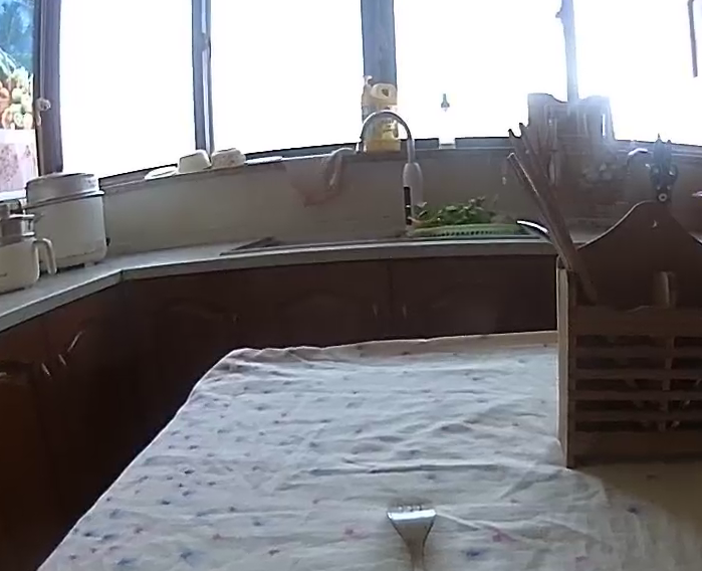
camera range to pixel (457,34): 2.08 m
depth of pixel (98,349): 1.46 m
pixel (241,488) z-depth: 0.41 m
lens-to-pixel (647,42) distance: 1.96 m
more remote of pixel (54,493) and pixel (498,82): Pixel (498,82)
